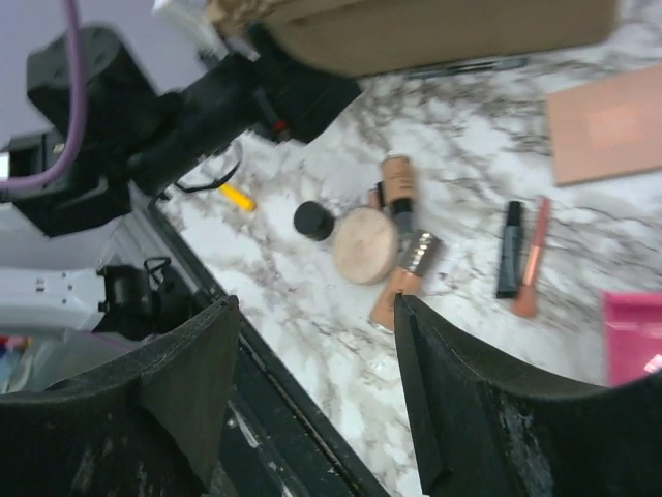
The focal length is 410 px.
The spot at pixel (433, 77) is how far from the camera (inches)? About 19.9in
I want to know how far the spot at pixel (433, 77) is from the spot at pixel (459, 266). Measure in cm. About 24.6cm
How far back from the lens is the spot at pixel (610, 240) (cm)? About 36.5cm
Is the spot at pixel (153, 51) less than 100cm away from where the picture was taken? Yes
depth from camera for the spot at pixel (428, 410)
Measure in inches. About 3.9in
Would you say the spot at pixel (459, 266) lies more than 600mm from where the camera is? No
